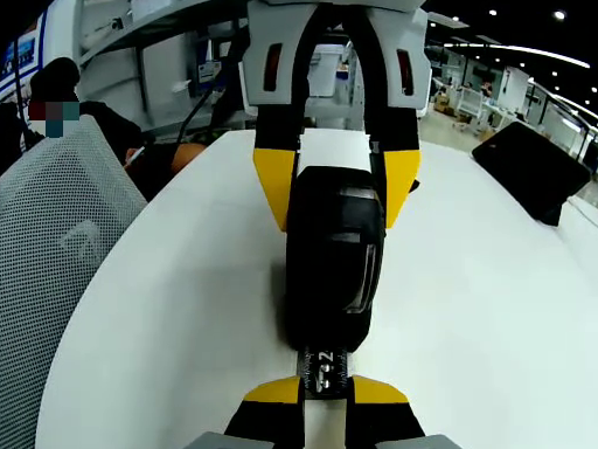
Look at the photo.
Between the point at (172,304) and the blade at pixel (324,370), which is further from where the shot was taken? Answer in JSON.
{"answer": "point at (172,304)"}
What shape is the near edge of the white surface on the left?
It is a smooth curve.
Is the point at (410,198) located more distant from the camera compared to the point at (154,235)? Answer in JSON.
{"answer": true}
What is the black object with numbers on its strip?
A tape measure
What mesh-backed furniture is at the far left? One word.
Chair
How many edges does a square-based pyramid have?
Eight edges
